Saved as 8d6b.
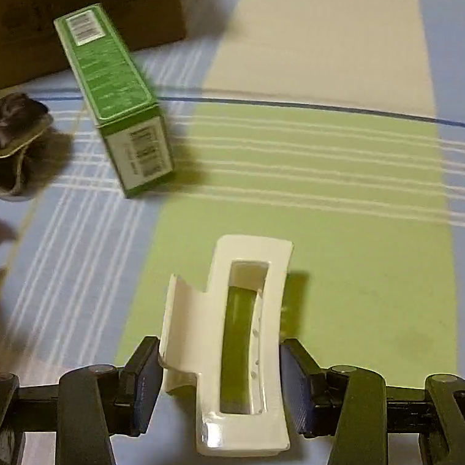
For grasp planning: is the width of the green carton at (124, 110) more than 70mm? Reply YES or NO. NO
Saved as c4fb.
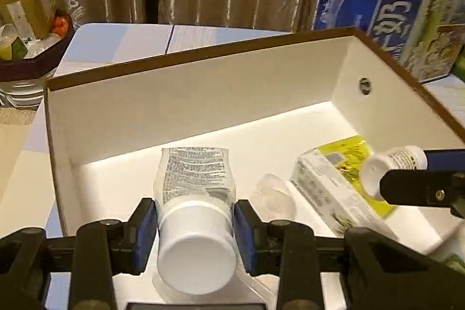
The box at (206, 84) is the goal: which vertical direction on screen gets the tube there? up
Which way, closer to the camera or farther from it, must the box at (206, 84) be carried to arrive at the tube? closer
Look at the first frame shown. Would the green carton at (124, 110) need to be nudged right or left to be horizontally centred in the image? right
